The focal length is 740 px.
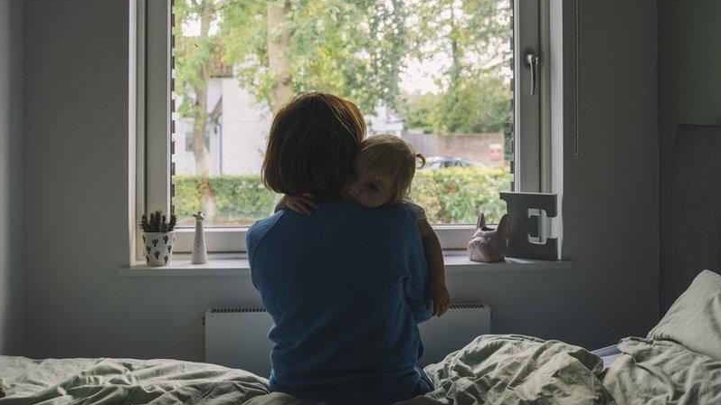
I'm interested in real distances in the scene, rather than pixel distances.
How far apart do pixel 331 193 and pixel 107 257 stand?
120cm

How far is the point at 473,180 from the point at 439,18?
0.60 metres

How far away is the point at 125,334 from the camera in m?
2.42

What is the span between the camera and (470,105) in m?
2.70

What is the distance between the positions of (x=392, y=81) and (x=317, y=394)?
1420 millimetres

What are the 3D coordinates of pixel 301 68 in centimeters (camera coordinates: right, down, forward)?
(-21, -47, 260)

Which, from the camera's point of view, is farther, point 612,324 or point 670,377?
point 612,324

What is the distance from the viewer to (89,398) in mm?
1580

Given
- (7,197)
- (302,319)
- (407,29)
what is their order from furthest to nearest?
(407,29)
(7,197)
(302,319)

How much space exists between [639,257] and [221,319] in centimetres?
146

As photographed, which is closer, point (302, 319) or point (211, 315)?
point (302, 319)

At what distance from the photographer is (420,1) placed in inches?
104

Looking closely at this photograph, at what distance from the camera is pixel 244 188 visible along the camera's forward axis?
261 cm

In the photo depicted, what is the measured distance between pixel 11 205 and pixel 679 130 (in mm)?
2082

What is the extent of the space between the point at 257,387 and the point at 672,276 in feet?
4.66

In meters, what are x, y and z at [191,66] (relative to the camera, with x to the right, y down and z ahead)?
(-0.59, -0.47, 2.57)

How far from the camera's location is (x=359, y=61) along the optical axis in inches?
103

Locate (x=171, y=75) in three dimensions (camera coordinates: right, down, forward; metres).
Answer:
(-0.66, -0.44, 2.57)

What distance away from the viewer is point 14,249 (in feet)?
7.55

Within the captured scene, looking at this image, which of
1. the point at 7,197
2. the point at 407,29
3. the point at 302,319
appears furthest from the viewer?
the point at 407,29

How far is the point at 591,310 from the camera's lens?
2623mm

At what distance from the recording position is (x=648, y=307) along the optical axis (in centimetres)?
265
